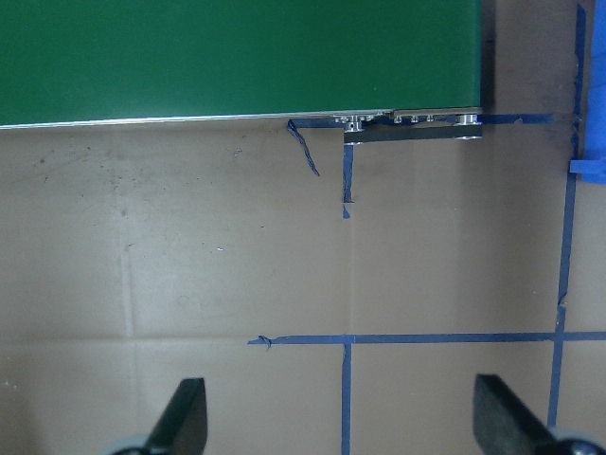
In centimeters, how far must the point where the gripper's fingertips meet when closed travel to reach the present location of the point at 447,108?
30.0

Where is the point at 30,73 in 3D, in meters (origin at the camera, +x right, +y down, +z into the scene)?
(-0.246, -0.138, 0.393)

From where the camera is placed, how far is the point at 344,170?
1.543 feet

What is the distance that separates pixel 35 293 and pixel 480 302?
50.0cm

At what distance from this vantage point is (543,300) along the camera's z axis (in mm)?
488

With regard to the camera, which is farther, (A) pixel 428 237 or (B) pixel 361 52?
(A) pixel 428 237

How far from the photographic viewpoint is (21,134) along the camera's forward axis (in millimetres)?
470

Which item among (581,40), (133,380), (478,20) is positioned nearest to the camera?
(478,20)

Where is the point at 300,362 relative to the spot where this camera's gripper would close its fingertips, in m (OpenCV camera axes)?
(-0.017, 0.097, 0.343)

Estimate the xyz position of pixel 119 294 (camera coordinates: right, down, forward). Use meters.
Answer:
(-0.208, 0.075, 0.495)

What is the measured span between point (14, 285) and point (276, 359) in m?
0.308

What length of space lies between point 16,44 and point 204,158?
0.194 meters

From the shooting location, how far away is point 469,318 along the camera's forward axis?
0.493 metres

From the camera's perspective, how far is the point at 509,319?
19.38 inches

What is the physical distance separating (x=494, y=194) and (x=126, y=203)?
398 millimetres

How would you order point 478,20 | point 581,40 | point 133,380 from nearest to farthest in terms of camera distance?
1. point 478,20
2. point 581,40
3. point 133,380

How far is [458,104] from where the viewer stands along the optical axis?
386 mm

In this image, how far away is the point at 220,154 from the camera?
0.470 meters

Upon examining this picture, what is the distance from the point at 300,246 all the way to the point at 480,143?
220 millimetres

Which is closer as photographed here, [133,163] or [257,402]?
[133,163]

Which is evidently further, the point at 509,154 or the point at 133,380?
the point at 133,380

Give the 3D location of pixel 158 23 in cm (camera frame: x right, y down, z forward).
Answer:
(-12.8, -17.9, 38.6)

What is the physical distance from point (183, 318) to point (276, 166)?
0.202 m

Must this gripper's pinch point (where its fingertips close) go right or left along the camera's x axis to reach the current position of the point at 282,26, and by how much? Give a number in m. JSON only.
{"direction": "left", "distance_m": 0.031}

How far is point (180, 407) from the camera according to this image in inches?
4.89

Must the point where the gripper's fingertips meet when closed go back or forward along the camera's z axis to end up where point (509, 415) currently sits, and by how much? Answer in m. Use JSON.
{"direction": "back", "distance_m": 0.041}

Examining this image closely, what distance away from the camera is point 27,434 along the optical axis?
0.522 m
